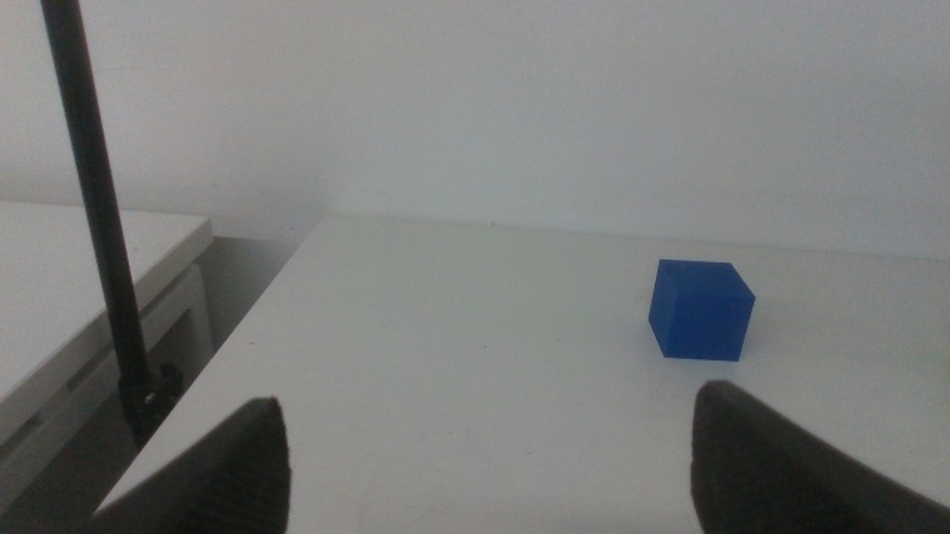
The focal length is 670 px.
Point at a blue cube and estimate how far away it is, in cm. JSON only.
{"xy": [699, 309], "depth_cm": 44.4}
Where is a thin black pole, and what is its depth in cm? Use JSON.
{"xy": [101, 223], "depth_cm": 44.0}
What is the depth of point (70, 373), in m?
0.455
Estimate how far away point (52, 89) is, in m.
0.627
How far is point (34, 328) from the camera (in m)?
0.462
